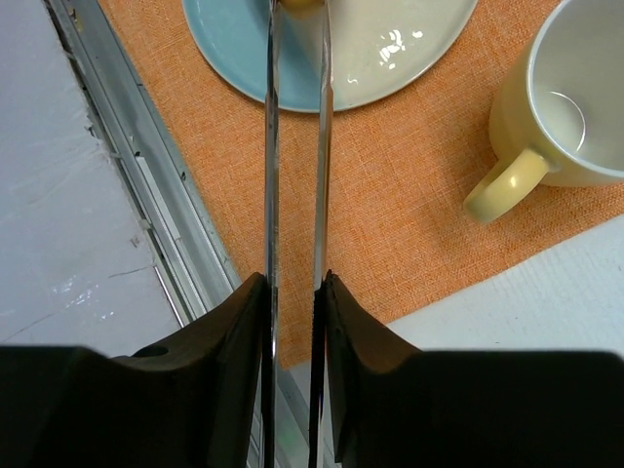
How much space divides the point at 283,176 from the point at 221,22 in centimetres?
11.8

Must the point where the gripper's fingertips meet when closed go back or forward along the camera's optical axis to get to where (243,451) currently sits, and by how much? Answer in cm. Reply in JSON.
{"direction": "back", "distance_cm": 4.3}

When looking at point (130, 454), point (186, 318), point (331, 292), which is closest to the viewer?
point (130, 454)

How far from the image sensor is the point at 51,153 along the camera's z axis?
0.316m

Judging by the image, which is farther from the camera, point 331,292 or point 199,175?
point 199,175

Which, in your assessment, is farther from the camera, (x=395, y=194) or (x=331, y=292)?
(x=395, y=194)

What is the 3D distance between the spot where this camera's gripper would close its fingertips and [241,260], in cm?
13.5

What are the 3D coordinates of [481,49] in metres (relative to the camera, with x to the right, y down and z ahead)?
(0.108, -0.122, 0.243)

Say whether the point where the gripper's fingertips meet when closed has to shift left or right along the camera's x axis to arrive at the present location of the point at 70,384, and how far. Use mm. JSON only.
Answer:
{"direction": "left", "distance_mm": 17}

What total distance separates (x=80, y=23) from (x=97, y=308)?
0.237m

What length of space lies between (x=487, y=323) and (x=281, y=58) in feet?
0.751

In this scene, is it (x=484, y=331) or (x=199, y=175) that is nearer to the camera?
(x=484, y=331)

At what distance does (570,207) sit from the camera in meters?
0.235

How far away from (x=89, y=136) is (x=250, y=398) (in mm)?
285

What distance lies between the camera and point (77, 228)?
31.4 cm

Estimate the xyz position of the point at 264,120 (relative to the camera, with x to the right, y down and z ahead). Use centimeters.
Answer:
(-3.4, -8.5, 27.2)

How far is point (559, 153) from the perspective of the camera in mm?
148

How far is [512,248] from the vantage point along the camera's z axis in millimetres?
243

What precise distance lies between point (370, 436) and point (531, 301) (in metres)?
0.231

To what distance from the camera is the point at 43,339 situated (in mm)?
326

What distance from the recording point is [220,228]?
0.277 m

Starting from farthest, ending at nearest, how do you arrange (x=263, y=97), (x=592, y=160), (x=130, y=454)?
(x=263, y=97), (x=592, y=160), (x=130, y=454)

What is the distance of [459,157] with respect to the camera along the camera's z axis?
0.249 meters

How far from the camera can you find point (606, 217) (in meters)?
0.232

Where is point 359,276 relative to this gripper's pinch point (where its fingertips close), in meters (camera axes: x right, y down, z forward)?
(0.038, 0.008, 0.113)

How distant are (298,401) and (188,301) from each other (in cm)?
11.4

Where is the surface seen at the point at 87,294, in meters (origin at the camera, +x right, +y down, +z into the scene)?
(-0.188, 0.046, 0.315)
